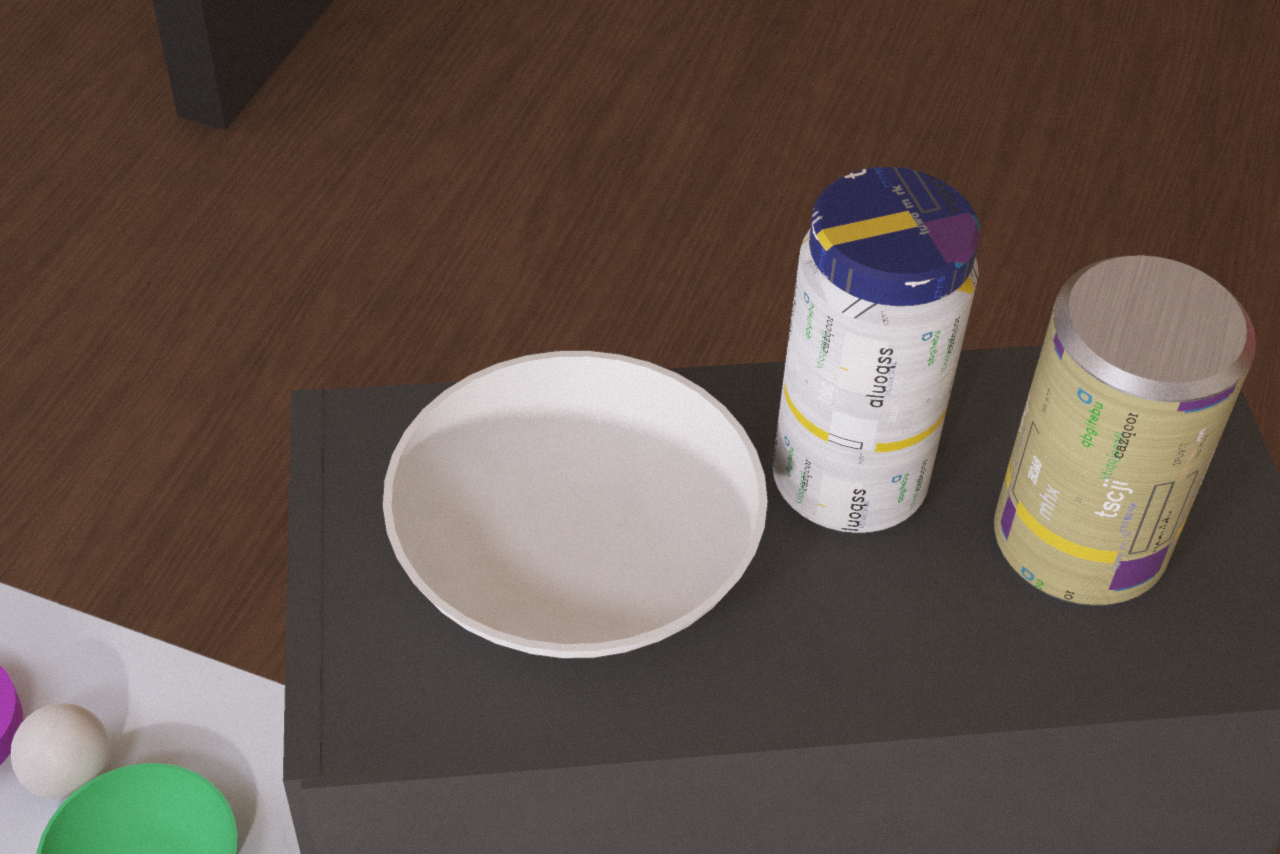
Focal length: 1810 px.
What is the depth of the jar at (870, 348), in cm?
62.8
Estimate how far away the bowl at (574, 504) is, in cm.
64.7
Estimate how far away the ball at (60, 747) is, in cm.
117.0
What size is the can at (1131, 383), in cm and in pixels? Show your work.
True size ≈ 13.1 cm
Endpoints: (1044, 592), (1181, 263)
Apparent size = sqrt((1181 - 1044)^2 + (592 - 263)^2) = 356 px
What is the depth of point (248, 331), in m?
2.49
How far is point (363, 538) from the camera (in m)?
0.68
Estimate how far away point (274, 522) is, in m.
2.27
